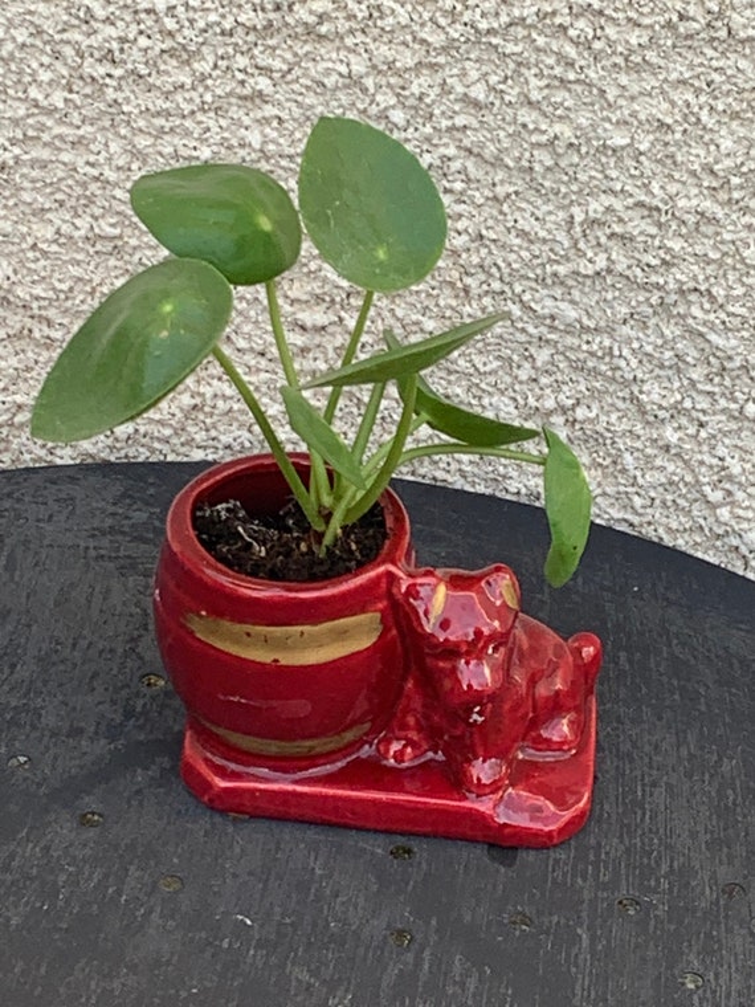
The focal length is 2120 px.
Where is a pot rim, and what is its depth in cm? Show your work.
Position in the image: (229, 577)
Edges: (168, 516), (409, 545)
Size in the image = sqrt((409 - 168)^2 + (545 - 516)^2) = 243 px
Actual size ≈ 7.1 cm
Depth = focal length * actual size / size in the image = 2120 * 7.1 / 243 = 61.9 cm
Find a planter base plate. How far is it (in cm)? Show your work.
Position in the image: (400, 793)
Edges: (186, 781), (587, 804)
Size in the image = sqrt((587 - 186)^2 + (804 - 781)^2) = 402 px
Actual size ≈ 12.0 cm
Depth = focal length * actual size / size in the image = 2120 * 12.0 / 402 = 63.3 cm
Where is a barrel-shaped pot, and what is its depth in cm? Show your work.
Position in the image: (277, 636)
Edges: (195, 480), (341, 758)
Size in the image = sqrt((341 - 195)^2 + (758 - 480)^2) = 314 px
Actual size ≈ 9.1 cm
Depth = focal length * actual size / size in the image = 2120 * 9.1 / 314 = 61.4 cm
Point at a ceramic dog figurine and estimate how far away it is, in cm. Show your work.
Position in the image: (486, 679)
Edges: (441, 570), (505, 785)
Size in the image = sqrt((505 - 441)^2 + (785 - 570)^2) = 224 px
Actual size ≈ 6.6 cm
Depth = focal length * actual size / size in the image = 2120 * 6.6 / 224 = 62.5 cm
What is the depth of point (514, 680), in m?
0.626
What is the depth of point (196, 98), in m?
0.764
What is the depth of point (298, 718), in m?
0.615
